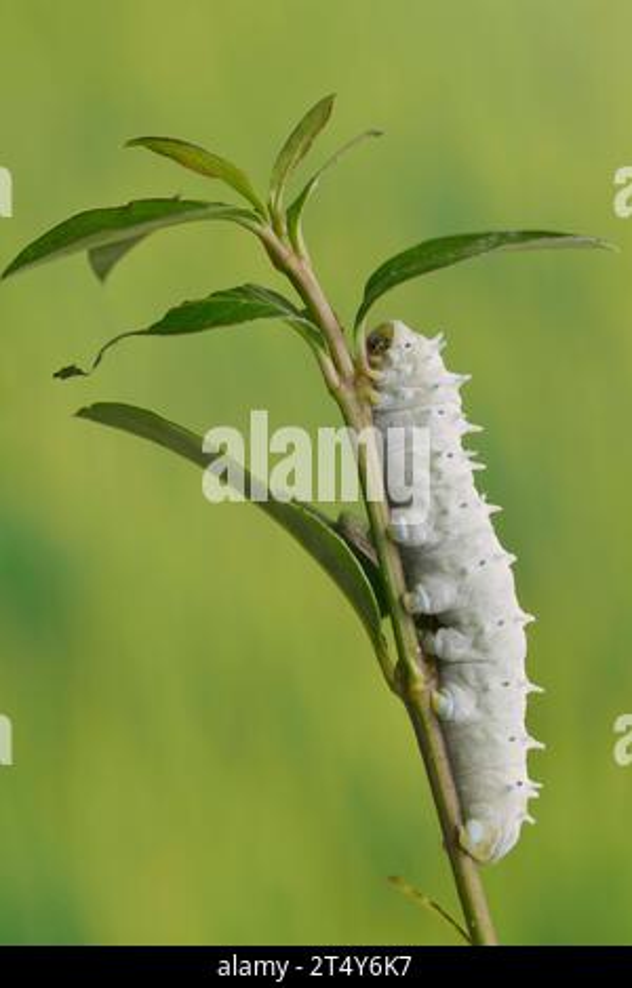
Prompt: how far away is the branch located at [395, 597] from the spot at [449, 635]
In m, please. Return JSON.
Response: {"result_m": 0.044}

Prompt: how far away is the branch from the camera in this shot
In m, please. Return JSON.
Response: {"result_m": 0.360}

Prompt: From where this photo was taken, how far away is the spot at [491, 565] in m? Return JSON.
Response: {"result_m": 0.410}

Prompt: Along the viewing direction, how far away is the green leaf located at [274, 508] in m? Return JSON.
Response: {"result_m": 0.373}

